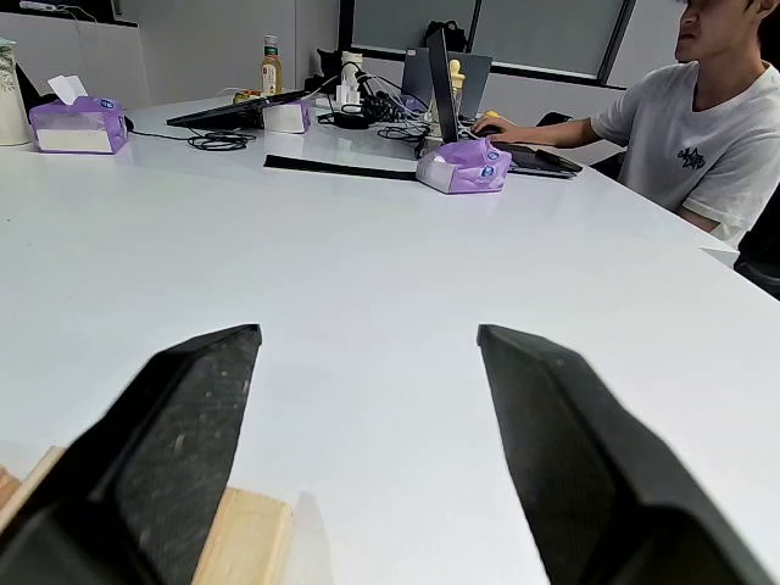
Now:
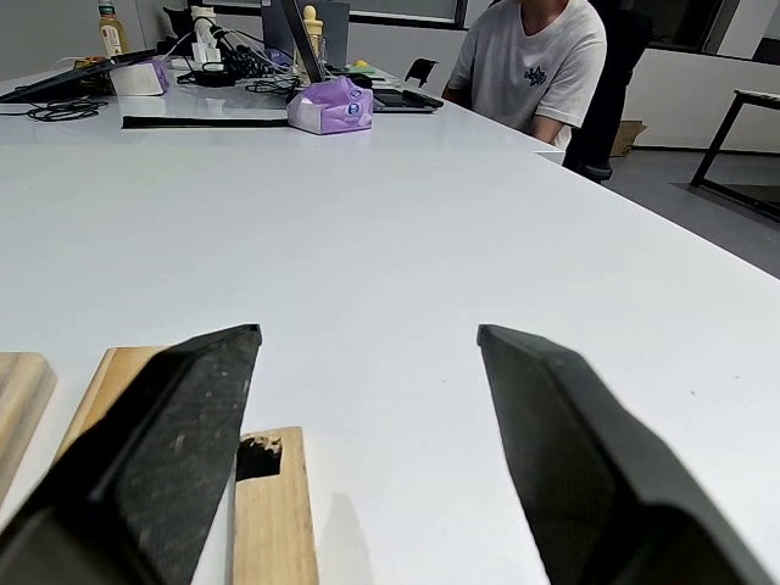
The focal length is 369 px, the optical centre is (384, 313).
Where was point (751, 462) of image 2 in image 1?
out of view
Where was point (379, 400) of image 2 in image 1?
out of view
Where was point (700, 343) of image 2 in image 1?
out of view
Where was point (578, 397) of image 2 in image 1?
on the gripper
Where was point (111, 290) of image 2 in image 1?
hidden
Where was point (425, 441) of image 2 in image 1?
out of view
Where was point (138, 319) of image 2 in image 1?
hidden
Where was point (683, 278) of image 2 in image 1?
out of view
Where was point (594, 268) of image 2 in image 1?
out of view
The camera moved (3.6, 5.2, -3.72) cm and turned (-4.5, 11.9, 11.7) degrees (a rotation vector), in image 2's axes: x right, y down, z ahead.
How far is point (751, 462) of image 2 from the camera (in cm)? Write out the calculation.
In image 1: out of view, so can't triangulate
Depth by eye ≈ 16.5 cm
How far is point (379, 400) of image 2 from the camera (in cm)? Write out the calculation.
In image 1: out of view, so can't triangulate
Depth by eye ≈ 17.5 cm
